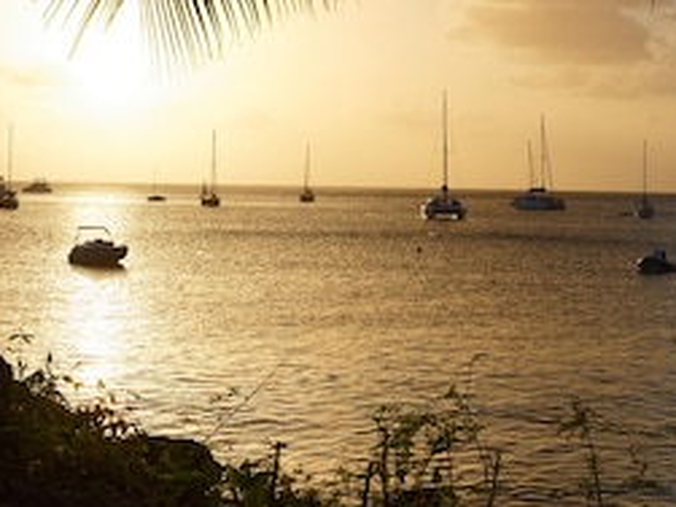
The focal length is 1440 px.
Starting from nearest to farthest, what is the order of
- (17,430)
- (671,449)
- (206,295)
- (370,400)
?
(17,430), (671,449), (370,400), (206,295)

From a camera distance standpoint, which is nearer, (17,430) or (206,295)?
(17,430)

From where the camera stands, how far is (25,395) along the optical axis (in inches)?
366

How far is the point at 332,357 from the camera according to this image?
42.1 metres

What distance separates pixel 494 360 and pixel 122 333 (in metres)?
14.3

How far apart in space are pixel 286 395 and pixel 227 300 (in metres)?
34.3

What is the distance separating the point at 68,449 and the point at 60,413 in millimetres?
949

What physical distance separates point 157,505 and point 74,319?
50261 mm

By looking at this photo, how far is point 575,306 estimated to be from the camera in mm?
66107

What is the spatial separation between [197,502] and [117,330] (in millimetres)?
44039

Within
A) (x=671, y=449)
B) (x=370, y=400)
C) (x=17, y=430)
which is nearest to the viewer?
(x=17, y=430)

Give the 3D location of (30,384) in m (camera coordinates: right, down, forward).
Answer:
(-2.05, 0.87, 9.81)

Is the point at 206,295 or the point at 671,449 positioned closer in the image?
the point at 671,449

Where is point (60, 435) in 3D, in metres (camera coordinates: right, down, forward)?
(-1.61, 1.05, 8.54)

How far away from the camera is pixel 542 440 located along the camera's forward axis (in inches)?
1023

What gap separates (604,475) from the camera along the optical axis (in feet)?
74.9

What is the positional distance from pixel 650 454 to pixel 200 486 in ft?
61.8

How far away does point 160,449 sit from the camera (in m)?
9.83

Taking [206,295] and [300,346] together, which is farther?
[206,295]

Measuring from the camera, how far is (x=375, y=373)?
125 feet

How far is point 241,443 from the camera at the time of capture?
24540mm

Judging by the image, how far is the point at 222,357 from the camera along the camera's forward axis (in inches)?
1675

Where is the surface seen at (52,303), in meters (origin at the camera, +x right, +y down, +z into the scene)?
(-12.73, 2.18, 65.03)
